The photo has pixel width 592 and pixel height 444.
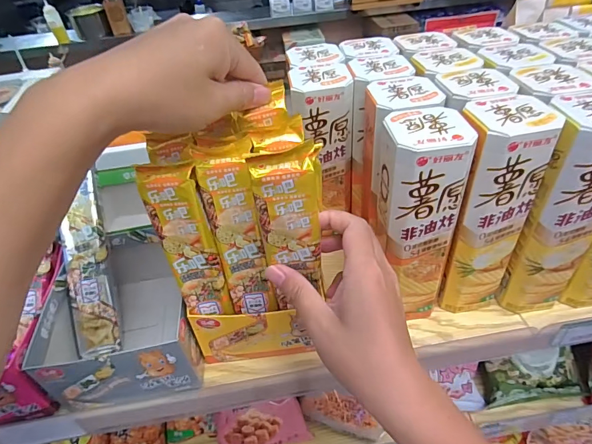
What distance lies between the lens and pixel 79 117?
8.03 inches

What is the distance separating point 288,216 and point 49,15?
8.297 ft

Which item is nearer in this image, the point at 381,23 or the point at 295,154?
the point at 295,154

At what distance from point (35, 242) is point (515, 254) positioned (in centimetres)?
38.5

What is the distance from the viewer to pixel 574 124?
280 mm

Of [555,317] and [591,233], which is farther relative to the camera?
[555,317]

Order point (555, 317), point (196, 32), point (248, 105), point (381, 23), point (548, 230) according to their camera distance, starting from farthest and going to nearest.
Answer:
point (381, 23) > point (555, 317) > point (548, 230) > point (248, 105) > point (196, 32)

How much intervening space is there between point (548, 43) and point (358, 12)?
2.040 meters

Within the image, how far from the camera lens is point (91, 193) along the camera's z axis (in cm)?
40.9

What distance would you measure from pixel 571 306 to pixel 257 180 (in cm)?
36.8

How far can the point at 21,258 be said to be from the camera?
199 millimetres

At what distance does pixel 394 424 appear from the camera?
0.245 m

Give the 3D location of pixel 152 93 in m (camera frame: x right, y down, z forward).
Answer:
(-0.082, -0.074, 0.224)

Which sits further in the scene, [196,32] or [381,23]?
[381,23]

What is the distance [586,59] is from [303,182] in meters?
0.314

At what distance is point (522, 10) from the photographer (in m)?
0.714

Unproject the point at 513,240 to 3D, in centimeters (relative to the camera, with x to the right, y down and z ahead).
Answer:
(19.6, 1.7, 35.3)

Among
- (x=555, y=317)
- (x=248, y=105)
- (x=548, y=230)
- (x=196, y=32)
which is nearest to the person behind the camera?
(x=196, y=32)

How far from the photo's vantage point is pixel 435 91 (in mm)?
339

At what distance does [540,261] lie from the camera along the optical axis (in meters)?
0.357

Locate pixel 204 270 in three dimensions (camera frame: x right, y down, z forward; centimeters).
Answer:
(-7.6, 4.0, 32.4)

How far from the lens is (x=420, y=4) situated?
7.114 feet

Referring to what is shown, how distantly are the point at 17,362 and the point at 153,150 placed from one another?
20.7 centimetres
